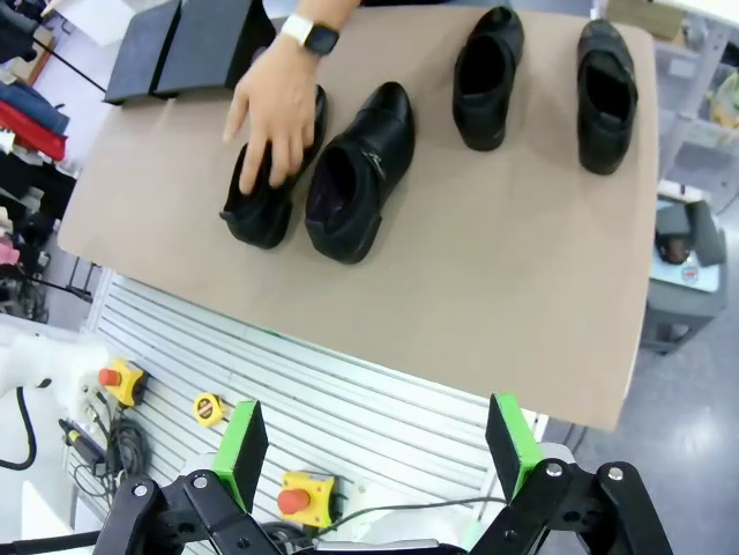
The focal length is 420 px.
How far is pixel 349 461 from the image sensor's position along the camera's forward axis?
620mm

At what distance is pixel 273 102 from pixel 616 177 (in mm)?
434

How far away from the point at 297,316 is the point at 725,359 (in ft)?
4.505

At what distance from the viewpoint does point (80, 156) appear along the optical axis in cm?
266.2

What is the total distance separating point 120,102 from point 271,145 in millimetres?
671

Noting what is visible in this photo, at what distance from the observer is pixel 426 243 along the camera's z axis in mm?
518

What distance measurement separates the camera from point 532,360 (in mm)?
442

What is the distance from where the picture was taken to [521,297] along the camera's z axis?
46.3 cm

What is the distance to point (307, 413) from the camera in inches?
26.13

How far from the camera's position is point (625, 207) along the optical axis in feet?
1.445

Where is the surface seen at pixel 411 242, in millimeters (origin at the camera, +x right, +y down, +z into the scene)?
(52, -53, 525)

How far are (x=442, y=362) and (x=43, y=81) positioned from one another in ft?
20.629

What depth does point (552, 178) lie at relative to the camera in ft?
1.577

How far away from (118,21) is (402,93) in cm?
366.2

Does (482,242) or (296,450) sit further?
(296,450)

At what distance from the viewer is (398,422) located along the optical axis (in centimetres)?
61.0

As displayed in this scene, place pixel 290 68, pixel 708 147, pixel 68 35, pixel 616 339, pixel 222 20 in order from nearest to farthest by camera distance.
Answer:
pixel 616 339
pixel 290 68
pixel 222 20
pixel 708 147
pixel 68 35

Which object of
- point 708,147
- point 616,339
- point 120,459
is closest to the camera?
point 616,339

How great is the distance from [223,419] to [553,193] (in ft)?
2.157

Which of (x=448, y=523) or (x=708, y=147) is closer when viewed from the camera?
(x=448, y=523)

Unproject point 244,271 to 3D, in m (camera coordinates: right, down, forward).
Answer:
(-0.188, -0.020, 0.605)

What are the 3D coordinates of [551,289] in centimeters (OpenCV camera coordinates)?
(20.9, 0.6, 45.3)

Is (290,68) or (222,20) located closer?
(290,68)
